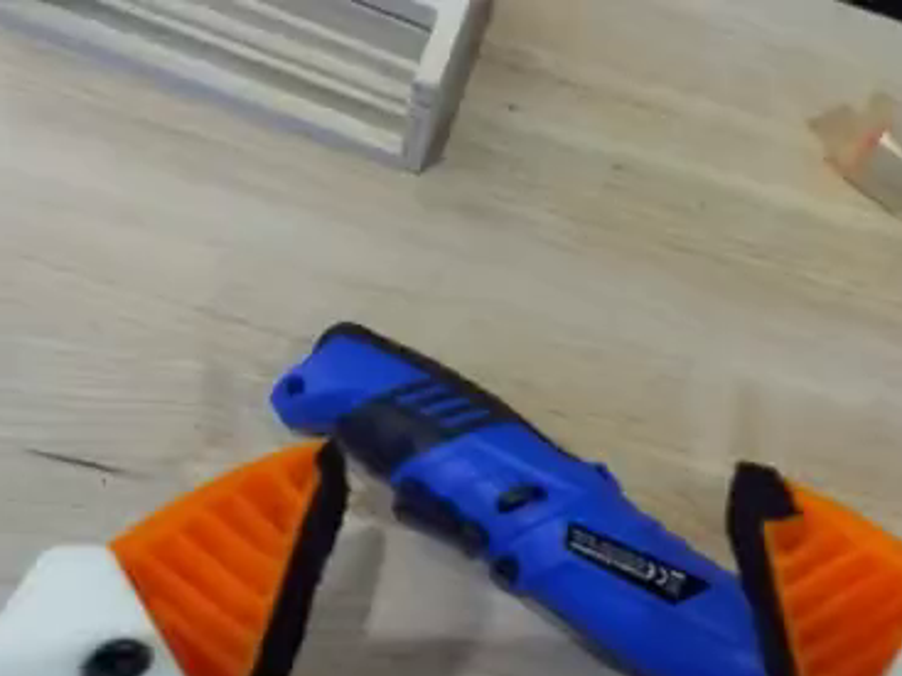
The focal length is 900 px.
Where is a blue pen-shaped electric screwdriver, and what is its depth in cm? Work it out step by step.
Position in the image: (527, 505)
Edge pixels: (501, 583), (583, 460)
Apparent span = √((583 - 501)² + (583 - 460)²) = 148 px
Real span ≈ 4.8 cm
Depth = focal length · real span / apparent span = 900 · 4.8 / 148 = 29.2 cm
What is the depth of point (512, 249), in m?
0.37
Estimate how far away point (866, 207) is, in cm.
42.1
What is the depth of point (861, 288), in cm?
40.6
